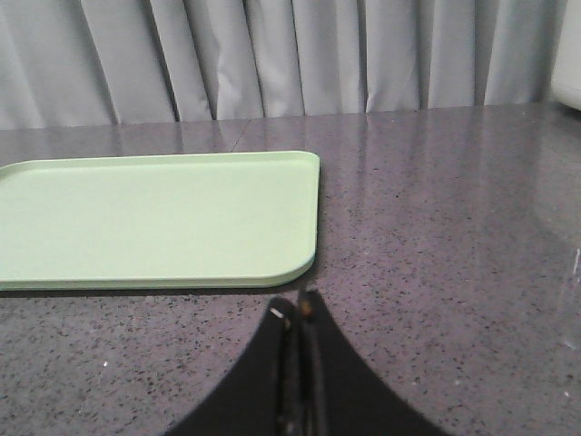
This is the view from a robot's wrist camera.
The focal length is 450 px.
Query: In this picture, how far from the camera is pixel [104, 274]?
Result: 31.3 centimeters
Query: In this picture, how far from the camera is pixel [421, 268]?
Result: 30.1 centimeters
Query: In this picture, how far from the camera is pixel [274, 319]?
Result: 9.9 centimeters
